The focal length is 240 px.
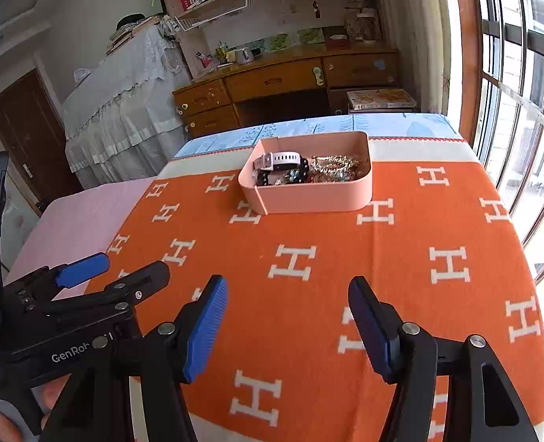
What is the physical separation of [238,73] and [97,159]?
4.387ft

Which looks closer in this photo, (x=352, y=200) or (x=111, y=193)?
(x=352, y=200)

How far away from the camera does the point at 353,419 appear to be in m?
0.14

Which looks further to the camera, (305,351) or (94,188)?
(94,188)

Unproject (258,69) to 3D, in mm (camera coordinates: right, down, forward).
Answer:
(-75, -715, 984)

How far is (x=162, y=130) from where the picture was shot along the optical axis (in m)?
1.28

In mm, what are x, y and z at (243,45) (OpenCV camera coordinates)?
(-215, -1187, 1319)

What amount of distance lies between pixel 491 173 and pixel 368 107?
21.11 inches

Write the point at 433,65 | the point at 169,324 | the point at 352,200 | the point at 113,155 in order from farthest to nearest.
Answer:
1. the point at 113,155
2. the point at 433,65
3. the point at 352,200
4. the point at 169,324

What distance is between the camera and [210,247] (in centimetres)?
31.9

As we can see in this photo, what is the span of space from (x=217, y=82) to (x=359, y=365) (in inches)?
50.31

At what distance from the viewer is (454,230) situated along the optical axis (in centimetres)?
22.1

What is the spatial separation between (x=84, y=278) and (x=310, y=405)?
22.2cm

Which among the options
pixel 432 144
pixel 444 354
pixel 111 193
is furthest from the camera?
pixel 111 193

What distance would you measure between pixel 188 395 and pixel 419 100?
101.1 centimetres

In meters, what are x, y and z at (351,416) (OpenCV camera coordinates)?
(0.061, 0.158, 0.139)

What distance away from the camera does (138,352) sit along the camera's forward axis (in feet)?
0.21

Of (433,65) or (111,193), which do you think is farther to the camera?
(111,193)

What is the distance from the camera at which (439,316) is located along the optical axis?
17.0 centimetres

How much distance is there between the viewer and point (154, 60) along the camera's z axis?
1.09 meters

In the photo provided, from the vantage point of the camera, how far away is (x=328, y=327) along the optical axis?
20.3 cm

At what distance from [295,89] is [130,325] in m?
1.15

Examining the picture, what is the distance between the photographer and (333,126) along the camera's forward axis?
1.513 ft
